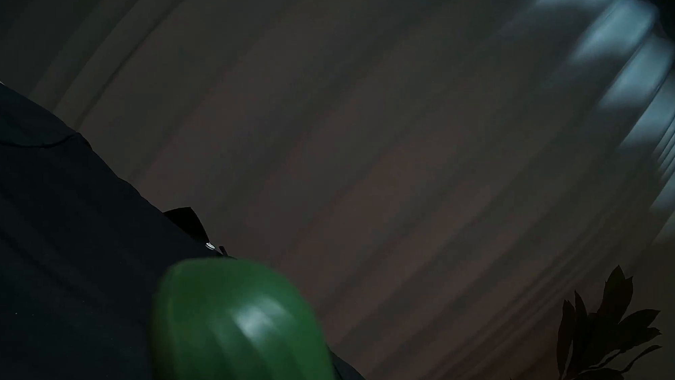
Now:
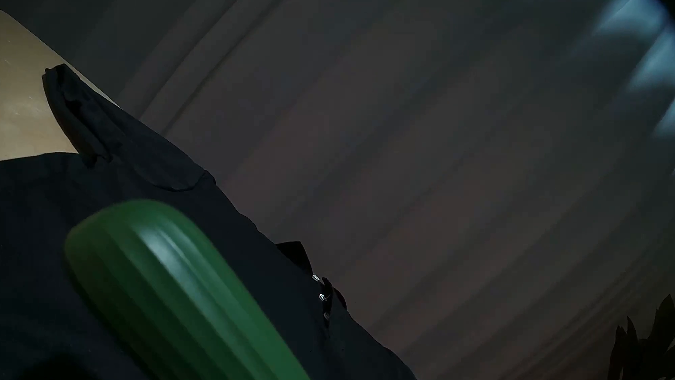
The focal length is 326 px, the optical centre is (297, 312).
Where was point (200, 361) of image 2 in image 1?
moved
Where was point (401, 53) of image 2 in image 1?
[321, 32]
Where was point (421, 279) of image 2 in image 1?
[357, 264]
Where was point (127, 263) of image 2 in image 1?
moved
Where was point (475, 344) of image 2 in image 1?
[416, 326]
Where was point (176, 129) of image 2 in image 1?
[91, 117]
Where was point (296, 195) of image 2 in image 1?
[222, 181]
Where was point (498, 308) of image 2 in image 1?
[436, 289]
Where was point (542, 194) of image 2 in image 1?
[473, 171]
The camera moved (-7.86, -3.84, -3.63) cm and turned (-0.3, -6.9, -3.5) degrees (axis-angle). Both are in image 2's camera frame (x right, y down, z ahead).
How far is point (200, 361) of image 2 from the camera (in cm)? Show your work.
Match in image 1: it moved, so can't triangulate
Estimated depth ≈ 7.2 cm
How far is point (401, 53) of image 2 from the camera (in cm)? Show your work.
Match in image 1: (321, 32)
Lens distortion: too large to triangulate
Estimated depth ≈ 78.4 cm
